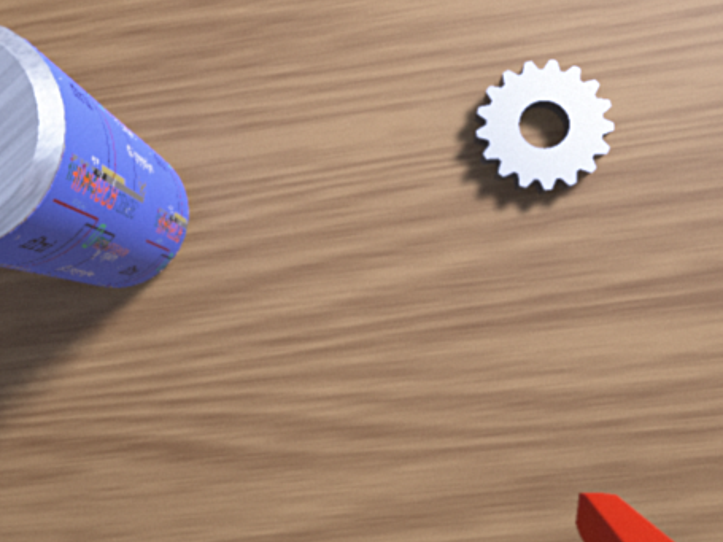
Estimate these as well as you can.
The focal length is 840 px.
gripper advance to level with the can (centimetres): 7.9
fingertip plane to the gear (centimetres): 19.2
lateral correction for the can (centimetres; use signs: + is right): -5.3
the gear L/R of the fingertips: right
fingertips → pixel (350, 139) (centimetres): 21.1
